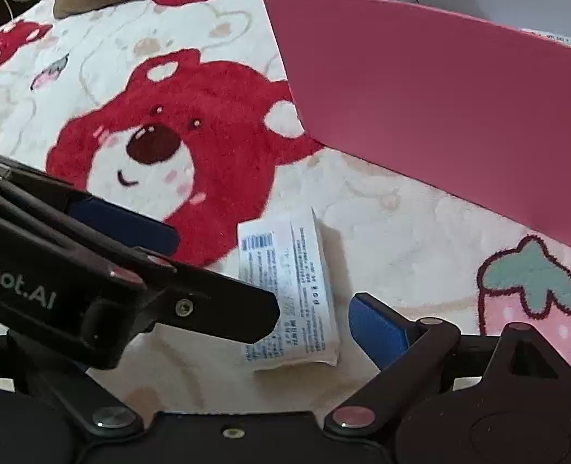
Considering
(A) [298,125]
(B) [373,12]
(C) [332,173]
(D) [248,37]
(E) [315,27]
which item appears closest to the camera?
(B) [373,12]

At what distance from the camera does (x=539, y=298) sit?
16.9 centimetres

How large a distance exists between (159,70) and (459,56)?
30.9 cm

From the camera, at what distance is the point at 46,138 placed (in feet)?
1.12

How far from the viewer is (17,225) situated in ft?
0.25

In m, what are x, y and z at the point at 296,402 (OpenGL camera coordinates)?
(0.006, -0.074, -0.167)

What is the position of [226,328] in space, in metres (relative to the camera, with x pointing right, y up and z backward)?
(-0.018, -0.030, -0.125)

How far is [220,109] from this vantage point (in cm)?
29.9

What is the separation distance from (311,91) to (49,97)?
0.34 metres

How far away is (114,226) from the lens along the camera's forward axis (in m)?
0.18

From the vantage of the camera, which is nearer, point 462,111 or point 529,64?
point 529,64

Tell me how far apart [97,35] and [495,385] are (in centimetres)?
59.7

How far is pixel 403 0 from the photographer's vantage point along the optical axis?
30.8 cm

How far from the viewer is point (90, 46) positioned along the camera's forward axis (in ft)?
1.52

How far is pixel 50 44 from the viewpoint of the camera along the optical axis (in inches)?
20.15

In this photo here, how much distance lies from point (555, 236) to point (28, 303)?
0.23 metres

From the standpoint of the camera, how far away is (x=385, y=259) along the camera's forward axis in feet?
0.67

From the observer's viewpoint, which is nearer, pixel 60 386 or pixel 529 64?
pixel 60 386

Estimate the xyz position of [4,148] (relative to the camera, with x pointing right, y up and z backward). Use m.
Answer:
(-0.297, 0.086, -0.351)

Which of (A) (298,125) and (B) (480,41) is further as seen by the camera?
(A) (298,125)

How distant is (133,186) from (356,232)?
15.8 centimetres

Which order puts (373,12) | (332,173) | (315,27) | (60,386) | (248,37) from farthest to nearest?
1. (248,37)
2. (332,173)
3. (315,27)
4. (373,12)
5. (60,386)

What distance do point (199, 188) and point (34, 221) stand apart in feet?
0.59
